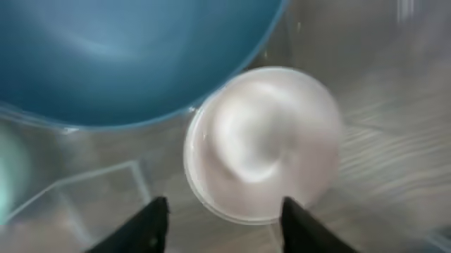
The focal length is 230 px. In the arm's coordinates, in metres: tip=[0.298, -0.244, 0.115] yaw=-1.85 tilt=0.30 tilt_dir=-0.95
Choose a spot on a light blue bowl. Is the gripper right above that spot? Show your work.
Light blue bowl: pixel (111, 62)
Going straight down, the gripper lands at: (201, 135)
Error right in the image: about -0.070 m
Error up in the image: about 0.063 m
Image right, in the arm's axes = (cos(yaw), sin(yaw)) = (cos(-1.85), sin(-1.85)) = (-0.276, -0.961)
Image up, in the arm's axes = (-sin(yaw), cos(yaw)) = (0.961, -0.276)
Move = error right * image right + error up * image up = -0.070 * (-0.276, -0.961) + 0.063 * (0.961, -0.276) = (0.080, 0.050) m
Goal = tip + move = (0.298, -0.244) + (0.080, 0.050) = (0.378, -0.194) m
Distance to move = sqrt(0.080^2 + 0.050^2) = 0.094 m
Lined up (within 0.02 m)? 0.094 >= 0.02, so no
